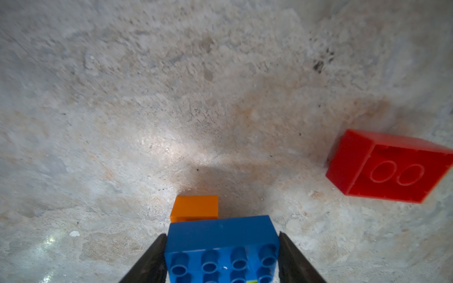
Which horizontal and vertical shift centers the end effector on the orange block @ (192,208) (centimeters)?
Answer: Left by 1.9 cm, up by 0.6 cm.
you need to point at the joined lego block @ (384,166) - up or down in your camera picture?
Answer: Up.
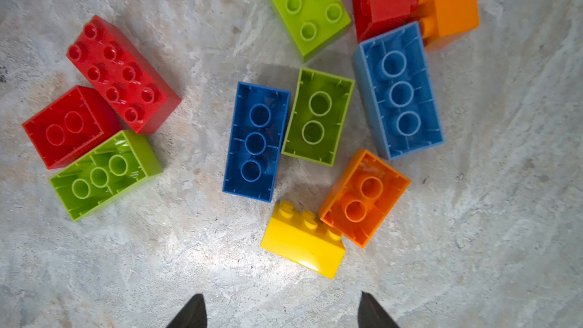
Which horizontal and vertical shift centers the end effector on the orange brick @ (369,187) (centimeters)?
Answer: Right by 5.5 cm, up by 0.9 cm.
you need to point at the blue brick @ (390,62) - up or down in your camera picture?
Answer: Up.
